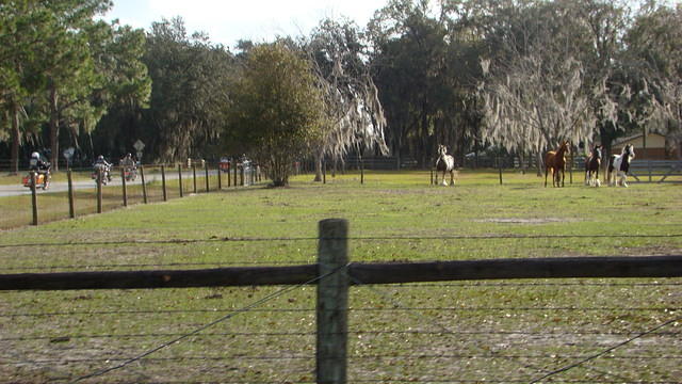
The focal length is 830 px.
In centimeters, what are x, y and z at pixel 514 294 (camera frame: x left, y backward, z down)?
(-192, -923, 114)

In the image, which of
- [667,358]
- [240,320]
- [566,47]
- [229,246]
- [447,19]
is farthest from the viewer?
[447,19]

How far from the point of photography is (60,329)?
26.3 ft

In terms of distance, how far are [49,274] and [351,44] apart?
191ft

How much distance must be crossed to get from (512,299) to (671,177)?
134ft

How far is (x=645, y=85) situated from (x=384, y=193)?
40301 mm

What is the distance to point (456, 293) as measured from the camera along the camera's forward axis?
30.5 ft

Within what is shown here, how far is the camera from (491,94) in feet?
219

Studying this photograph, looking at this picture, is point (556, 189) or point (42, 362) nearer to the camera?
point (42, 362)

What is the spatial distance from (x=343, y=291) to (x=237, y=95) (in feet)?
130

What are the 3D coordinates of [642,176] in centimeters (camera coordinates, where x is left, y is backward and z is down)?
(-1696, -4700, -87)

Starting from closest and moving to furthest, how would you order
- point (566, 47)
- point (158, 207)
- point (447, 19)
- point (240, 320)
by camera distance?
point (240, 320), point (158, 207), point (566, 47), point (447, 19)

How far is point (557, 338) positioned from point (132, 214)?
1728cm

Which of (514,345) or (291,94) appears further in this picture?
(291,94)

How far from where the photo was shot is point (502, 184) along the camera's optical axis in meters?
43.1

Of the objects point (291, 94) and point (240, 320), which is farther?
point (291, 94)

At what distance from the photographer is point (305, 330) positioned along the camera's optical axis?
775 centimetres

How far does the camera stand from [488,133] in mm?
67312

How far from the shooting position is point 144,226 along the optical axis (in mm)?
18828

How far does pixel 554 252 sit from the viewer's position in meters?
12.4

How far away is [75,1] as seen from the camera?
60.2 meters

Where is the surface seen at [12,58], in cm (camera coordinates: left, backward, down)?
(1851, -4697, -753)

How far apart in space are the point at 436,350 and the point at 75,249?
8.68m
